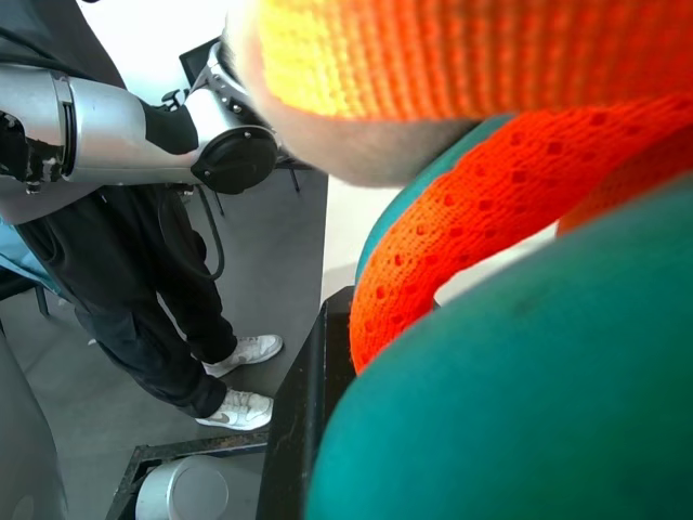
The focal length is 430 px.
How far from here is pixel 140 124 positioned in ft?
0.945

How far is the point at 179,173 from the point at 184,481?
10.17 inches

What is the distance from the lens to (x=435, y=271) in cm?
6.2

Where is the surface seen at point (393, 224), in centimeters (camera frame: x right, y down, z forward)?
(0.7, -0.5, 6.1)

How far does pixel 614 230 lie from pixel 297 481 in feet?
0.182

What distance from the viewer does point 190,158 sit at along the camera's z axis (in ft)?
1.045

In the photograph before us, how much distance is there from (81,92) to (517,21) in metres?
0.292

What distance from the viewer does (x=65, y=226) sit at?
75.0cm

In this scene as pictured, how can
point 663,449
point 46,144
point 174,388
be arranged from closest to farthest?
point 663,449
point 46,144
point 174,388

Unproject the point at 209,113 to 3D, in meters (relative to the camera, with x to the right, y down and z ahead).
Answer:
(-0.099, -0.110, 0.319)

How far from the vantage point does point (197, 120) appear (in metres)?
0.319

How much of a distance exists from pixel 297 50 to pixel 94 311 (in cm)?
93.2

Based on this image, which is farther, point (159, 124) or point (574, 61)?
point (159, 124)

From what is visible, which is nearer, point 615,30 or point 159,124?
point 615,30

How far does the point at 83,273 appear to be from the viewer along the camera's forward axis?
2.620ft

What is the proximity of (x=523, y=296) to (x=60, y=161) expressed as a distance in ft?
0.964

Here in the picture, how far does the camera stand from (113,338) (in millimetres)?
897

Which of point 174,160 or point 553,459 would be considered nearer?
point 553,459

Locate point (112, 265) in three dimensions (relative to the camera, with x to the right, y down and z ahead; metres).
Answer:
(-0.442, 0.013, 0.818)

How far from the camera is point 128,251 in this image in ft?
2.747

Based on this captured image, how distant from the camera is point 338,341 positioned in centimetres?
7.0

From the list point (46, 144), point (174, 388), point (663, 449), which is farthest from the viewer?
point (174, 388)
